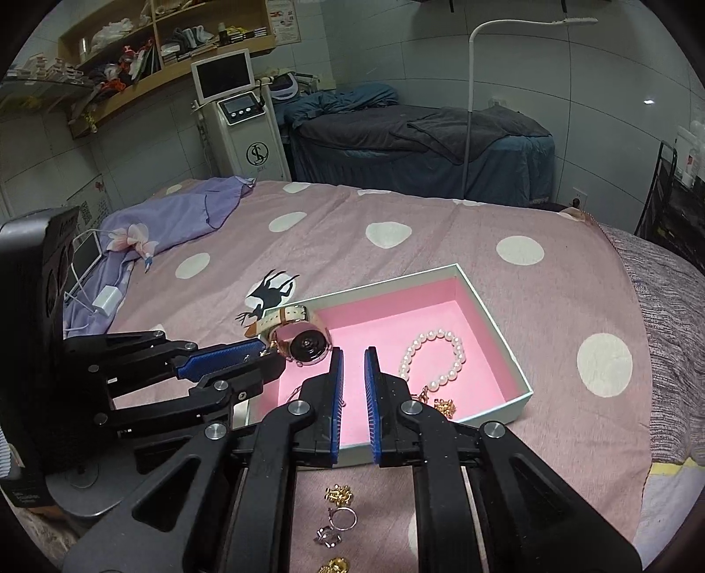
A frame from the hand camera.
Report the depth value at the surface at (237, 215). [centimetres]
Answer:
54 centimetres from the camera.
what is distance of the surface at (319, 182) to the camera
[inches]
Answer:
Its depth is about 64 inches.
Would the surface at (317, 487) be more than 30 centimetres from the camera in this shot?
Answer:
No
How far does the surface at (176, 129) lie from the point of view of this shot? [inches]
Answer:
It's about 53 inches away.
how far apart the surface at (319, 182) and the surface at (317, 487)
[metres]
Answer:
Best guess: 1.68 metres.
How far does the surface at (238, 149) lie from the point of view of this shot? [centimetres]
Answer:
Roughly 124 centimetres from the viewpoint.
